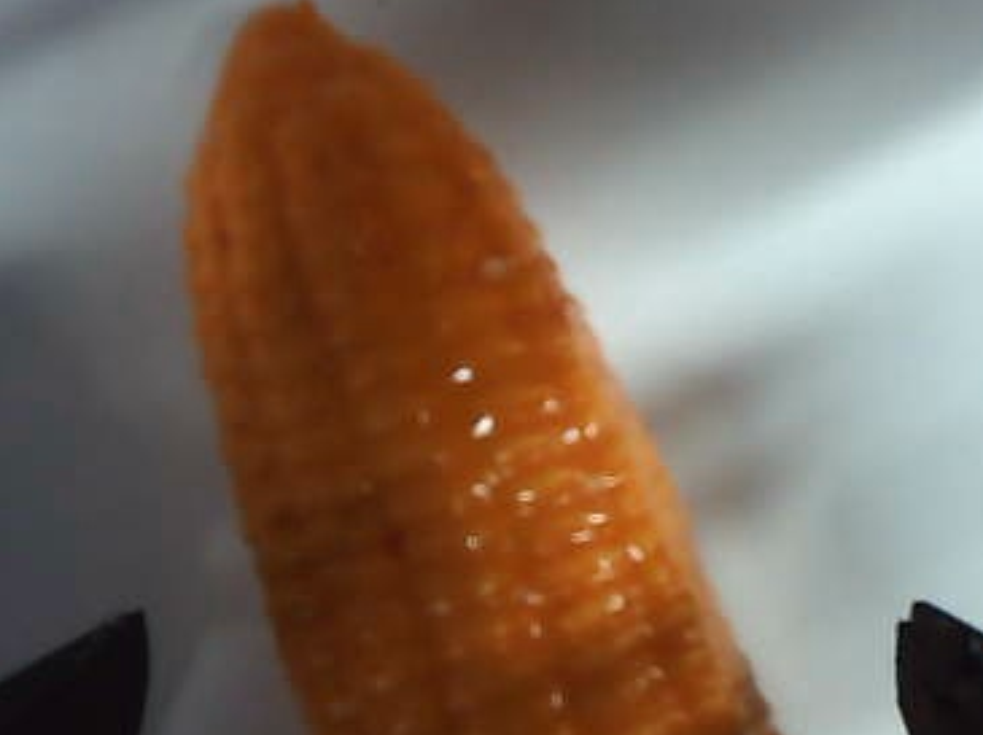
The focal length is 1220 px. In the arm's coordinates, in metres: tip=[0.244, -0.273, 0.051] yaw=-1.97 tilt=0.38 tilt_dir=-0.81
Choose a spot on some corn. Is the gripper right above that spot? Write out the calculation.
Corn: at (494, 647)
Where the gripper would land: (526, 650)
Gap right in the picture ~ -0.004 m
Gap up in the picture ~ 0.003 m
Picture right, in the arm's axes = (cos(yaw), sin(yaw)) = (cos(-1.97), sin(-1.97)) = (-0.389, -0.921)
Picture up, in the arm's axes = (-sin(yaw), cos(yaw)) = (0.921, -0.389)
Move = gap right * picture right + gap up * picture up = -0.004 * (-0.389, -0.921) + 0.003 * (0.921, -0.389) = (0.004, 0.003) m
New position = tip + move = (0.244, -0.273) + (0.004, 0.003) = (0.248, -0.270) m
Distance to move = sqrt(0.004**2 + 0.003**2) = 0.005 m
Lined up (within 0.02 m)? 0.005 < 0.02, so yes
